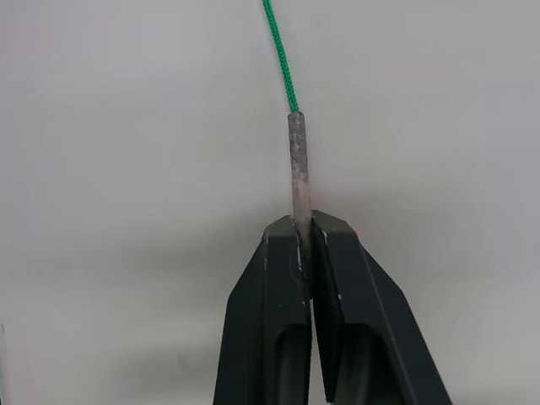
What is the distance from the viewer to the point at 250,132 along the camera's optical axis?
4.17 inches

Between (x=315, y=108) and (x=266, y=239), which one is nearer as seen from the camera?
(x=266, y=239)

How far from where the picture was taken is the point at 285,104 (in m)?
0.107

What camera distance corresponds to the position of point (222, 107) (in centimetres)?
10.7

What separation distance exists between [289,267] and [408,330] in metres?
0.025

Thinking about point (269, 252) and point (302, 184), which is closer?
point (269, 252)

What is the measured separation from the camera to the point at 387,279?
0.225ft

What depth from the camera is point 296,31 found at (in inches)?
4.36

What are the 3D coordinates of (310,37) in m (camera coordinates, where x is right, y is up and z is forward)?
(0.013, 0.054, 0.110)

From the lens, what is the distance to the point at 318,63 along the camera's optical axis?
0.109 meters

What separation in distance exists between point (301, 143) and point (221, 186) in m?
0.029

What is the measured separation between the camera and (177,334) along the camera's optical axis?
100 mm

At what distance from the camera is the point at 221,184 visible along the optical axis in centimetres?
10.5

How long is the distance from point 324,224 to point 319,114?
0.039 m

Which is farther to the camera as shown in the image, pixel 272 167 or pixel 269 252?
pixel 272 167

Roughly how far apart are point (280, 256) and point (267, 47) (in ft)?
0.243

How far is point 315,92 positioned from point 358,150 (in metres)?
0.023

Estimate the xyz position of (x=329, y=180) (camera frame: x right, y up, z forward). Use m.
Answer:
(0.018, 0.006, 0.103)

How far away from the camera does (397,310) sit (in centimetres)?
6.4

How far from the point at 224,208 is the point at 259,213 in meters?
0.011

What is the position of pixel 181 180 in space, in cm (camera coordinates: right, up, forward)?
(-2.8, 0.6, 10.6)
